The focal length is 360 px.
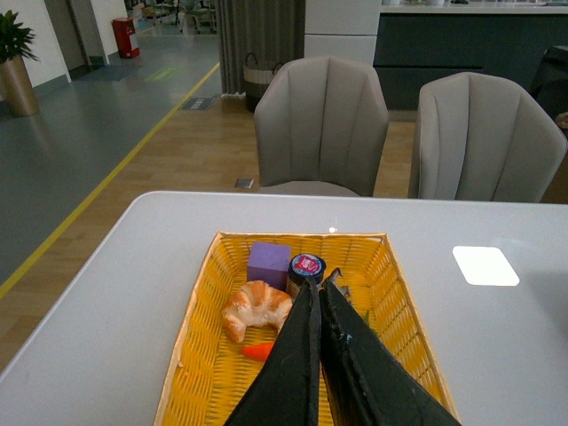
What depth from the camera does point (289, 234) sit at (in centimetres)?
57.0

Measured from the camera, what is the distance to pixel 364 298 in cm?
54.0

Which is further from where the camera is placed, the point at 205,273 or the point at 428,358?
the point at 205,273

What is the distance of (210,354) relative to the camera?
44.3 centimetres

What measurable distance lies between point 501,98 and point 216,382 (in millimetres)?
1039

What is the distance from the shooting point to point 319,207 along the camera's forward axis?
2.577ft

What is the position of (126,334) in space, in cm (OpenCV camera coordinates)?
(-22.5, 16.7, 50.4)

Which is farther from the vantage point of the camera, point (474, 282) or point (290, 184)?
point (290, 184)

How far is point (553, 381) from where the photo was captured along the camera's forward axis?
44.0 centimetres

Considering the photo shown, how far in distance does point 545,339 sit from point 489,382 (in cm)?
12.6

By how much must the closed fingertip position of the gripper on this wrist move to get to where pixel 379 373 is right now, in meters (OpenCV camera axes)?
(0.009, 0.007, -0.037)

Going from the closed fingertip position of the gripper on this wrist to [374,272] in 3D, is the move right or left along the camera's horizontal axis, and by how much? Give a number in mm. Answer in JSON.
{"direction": "right", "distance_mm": 135}

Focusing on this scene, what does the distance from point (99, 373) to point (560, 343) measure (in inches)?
24.56

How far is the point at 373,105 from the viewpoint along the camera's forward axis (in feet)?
3.310

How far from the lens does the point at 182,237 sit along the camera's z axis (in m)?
0.695

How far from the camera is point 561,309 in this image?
0.537 meters

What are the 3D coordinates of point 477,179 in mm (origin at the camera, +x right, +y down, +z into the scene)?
(592, -115, 1072)

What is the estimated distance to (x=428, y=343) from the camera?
40.3cm

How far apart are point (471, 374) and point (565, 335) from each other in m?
0.170

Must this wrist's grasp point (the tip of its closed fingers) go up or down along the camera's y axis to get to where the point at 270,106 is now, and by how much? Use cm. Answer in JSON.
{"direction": "up", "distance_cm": 35.3}

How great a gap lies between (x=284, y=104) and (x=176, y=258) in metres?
0.631

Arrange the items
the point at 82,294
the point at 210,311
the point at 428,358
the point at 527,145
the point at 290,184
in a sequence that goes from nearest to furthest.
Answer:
the point at 428,358
the point at 210,311
the point at 82,294
the point at 527,145
the point at 290,184

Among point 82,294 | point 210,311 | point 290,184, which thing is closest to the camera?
point 210,311

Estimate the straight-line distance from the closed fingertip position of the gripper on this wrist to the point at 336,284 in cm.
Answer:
43.4

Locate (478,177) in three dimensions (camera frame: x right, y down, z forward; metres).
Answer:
(0.593, -0.123, 1.069)

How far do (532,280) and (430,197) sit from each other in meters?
0.538

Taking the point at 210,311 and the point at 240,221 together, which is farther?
the point at 240,221
